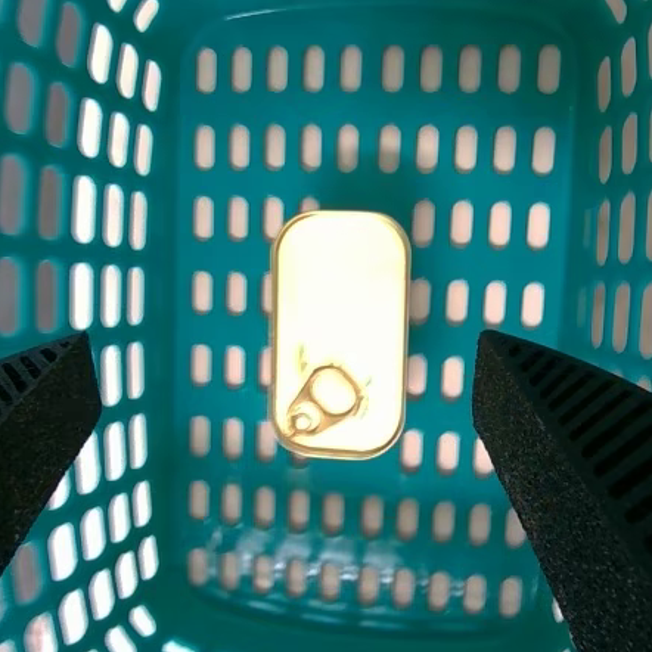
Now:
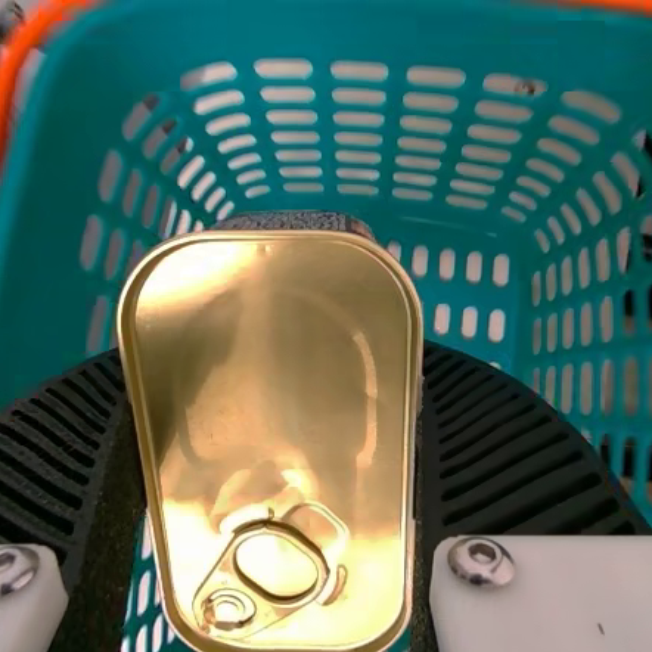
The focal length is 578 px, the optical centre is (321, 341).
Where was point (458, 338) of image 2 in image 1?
[489, 174]
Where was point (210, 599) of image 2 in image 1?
moved
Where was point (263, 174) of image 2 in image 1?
out of view
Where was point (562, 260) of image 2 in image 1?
[651, 26]
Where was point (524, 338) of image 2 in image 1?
[585, 162]
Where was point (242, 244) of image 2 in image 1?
moved
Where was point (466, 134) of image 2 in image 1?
out of view
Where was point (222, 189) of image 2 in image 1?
out of view
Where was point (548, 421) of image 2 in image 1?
on the gripper
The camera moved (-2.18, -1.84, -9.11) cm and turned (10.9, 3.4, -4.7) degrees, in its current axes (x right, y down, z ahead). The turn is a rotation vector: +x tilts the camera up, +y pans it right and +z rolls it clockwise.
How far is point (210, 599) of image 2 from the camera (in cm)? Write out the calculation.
Same point in image 1: it moved, so can't triangulate
Depth ≈ 11.9 cm
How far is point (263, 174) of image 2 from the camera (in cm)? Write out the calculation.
Same point in image 1: out of view, so can't triangulate
Depth ≈ 34.4 cm
